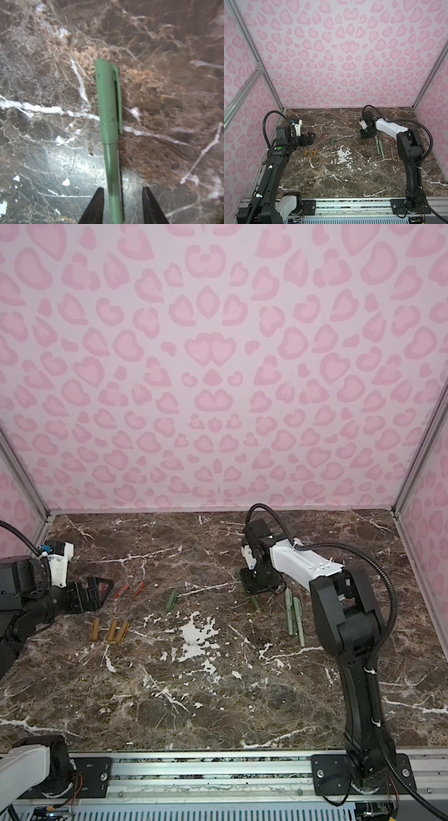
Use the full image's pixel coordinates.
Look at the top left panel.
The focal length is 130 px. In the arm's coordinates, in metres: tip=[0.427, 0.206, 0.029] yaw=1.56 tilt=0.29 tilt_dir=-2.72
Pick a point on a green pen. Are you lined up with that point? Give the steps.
Green pen: pixel (114, 174)
Going straight down, the gripper lands at: (122, 174)
Gap right in the picture ≈ -0.006 m
Gap up in the picture ≈ 0.002 m
Picture right, in the arm's axes = (cos(yaw), sin(yaw)) = (cos(1.56), sin(1.56)) = (0.011, 1.000)
Picture up, in the arm's axes = (-sin(yaw), cos(yaw)) = (-1.000, 0.011)
Move = gap right × picture right + gap up × picture up = -0.006 × (0.011, 1.000) + 0.002 × (-1.000, 0.011) = (-0.002, -0.006) m
New position = tip + move = (0.427, 0.206) + (-0.002, -0.006) = (0.425, 0.200) m
Distance to move = √((-0.002)² + (-0.006)²) = 0.006 m
Lined up (within 0.02 m)? 0.006 < 0.02, so yes
